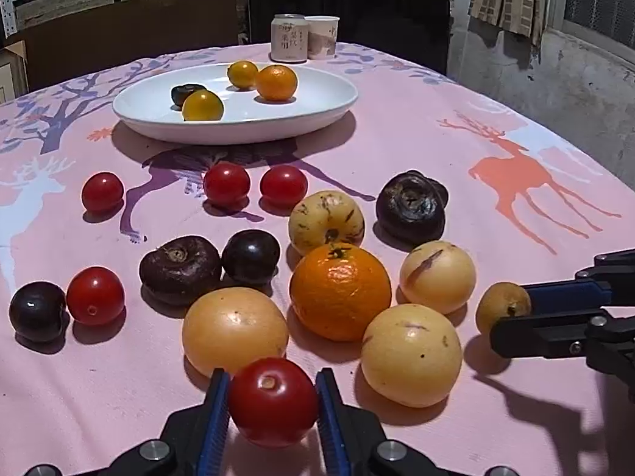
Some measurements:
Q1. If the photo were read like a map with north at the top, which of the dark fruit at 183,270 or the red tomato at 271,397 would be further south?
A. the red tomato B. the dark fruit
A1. A

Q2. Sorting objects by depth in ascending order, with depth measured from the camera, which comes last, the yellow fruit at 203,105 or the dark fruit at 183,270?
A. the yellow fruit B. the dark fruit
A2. A

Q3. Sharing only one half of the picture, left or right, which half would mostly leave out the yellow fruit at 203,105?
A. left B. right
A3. B

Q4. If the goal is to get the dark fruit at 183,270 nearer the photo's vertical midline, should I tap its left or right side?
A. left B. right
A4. A

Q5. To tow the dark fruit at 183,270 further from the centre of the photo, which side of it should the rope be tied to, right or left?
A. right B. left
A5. B

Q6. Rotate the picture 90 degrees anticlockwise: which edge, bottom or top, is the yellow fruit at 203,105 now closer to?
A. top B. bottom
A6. B

